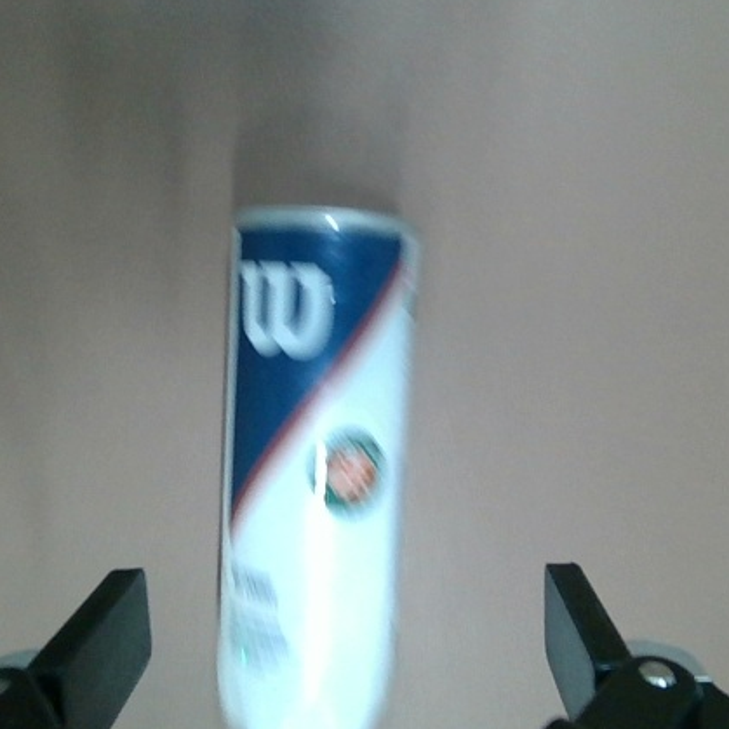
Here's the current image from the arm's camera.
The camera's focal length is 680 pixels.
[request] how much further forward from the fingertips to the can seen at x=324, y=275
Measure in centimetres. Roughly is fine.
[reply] 7 cm
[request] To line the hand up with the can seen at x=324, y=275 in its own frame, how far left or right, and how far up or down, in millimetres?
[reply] left: 11 mm, up: 71 mm
